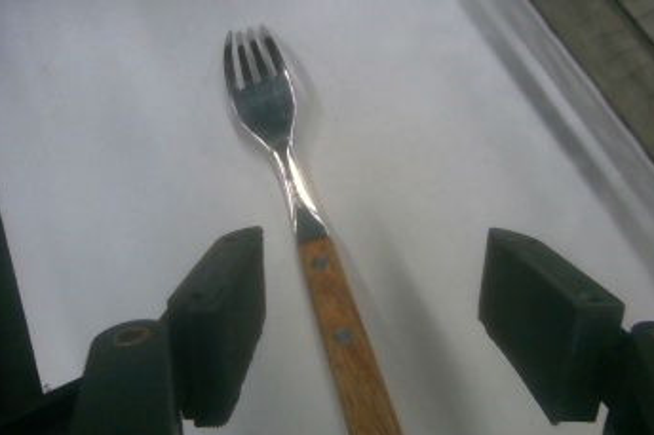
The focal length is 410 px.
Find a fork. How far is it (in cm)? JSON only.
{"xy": [257, 73], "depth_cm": 16.2}
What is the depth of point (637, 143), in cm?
15.5
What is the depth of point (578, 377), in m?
0.07
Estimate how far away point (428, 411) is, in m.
0.14
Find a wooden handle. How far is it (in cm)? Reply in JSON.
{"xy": [371, 420], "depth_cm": 12.2}
